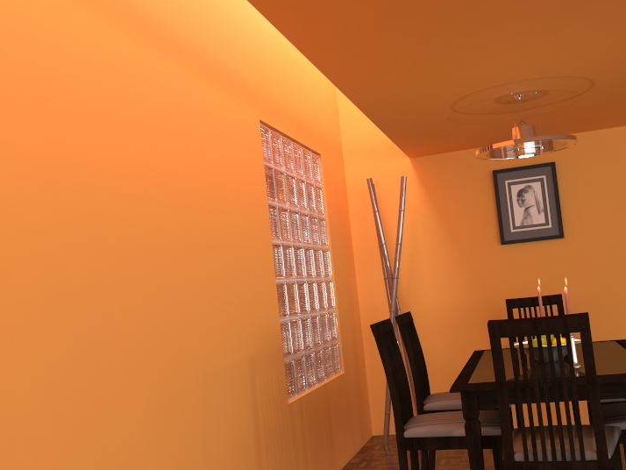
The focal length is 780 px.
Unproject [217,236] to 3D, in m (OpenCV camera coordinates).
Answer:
(-0.34, 0.00, 2.78)

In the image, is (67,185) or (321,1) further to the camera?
(321,1)

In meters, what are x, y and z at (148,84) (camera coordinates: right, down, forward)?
(-0.51, -0.46, 2.38)

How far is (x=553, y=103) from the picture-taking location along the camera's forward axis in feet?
12.3

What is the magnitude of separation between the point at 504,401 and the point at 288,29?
1.27 m

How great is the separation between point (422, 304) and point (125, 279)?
303cm

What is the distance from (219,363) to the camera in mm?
2651

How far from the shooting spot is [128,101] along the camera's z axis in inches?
88.2

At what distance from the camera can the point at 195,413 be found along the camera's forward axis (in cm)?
242

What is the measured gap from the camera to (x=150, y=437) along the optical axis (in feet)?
6.94

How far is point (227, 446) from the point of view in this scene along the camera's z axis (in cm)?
263

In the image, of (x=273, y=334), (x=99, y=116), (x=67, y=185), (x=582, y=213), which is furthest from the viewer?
(x=582, y=213)

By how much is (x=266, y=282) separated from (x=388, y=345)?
58 centimetres

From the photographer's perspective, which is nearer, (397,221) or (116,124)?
(116,124)

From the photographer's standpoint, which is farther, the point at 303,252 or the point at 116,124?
the point at 303,252

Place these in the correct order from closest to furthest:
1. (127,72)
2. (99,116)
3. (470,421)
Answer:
(99,116) → (127,72) → (470,421)

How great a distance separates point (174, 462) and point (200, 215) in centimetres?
84

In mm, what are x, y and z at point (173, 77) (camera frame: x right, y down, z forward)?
(-463, -520, 2569)

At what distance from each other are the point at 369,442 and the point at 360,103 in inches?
89.9

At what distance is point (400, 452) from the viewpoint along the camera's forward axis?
2.84 m

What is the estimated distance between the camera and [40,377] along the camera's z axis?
1.67 m

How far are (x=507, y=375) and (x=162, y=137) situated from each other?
1.44 meters

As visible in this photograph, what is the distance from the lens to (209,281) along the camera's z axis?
2.65m
